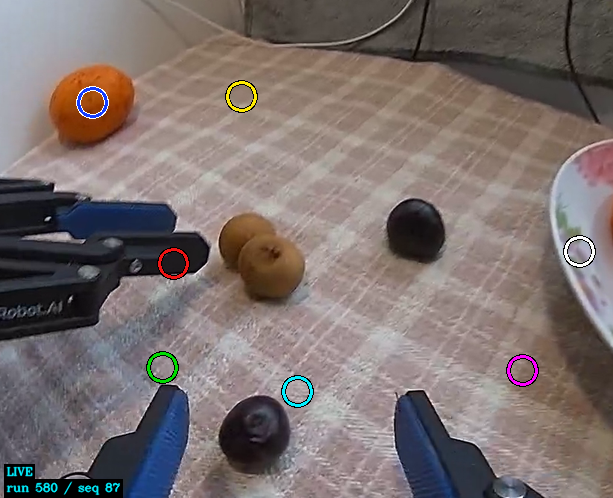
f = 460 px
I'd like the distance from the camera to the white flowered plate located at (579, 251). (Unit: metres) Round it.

0.16 m.

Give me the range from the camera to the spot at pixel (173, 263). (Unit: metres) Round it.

0.19 m.

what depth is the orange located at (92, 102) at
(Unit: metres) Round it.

0.31 m.

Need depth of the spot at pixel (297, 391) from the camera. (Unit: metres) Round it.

0.17 m.

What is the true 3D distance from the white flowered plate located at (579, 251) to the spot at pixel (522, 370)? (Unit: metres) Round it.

0.05 m.

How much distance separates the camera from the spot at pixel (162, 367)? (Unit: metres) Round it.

0.18 m.

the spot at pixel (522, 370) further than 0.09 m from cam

Yep.

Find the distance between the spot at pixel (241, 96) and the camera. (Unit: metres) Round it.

0.35 m.

